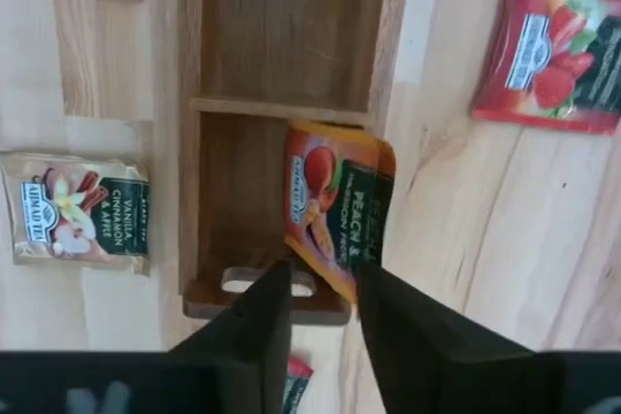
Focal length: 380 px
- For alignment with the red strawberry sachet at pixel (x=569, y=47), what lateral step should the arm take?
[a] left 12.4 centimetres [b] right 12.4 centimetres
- b
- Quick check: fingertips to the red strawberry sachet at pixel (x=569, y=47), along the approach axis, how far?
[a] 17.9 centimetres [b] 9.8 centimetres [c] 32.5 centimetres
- b
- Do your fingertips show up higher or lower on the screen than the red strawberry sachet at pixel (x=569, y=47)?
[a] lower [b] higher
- a
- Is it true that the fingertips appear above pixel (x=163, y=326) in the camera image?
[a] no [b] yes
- b
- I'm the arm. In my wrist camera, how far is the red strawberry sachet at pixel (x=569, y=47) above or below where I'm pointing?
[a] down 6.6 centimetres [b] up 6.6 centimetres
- b
